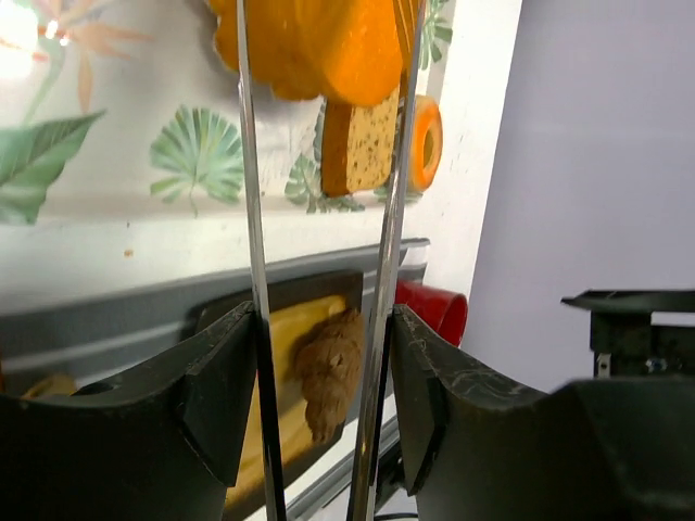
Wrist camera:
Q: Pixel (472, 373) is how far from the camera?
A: 8.4 centimetres
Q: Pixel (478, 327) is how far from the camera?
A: 86.9 centimetres
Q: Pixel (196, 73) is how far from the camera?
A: 24.6 centimetres
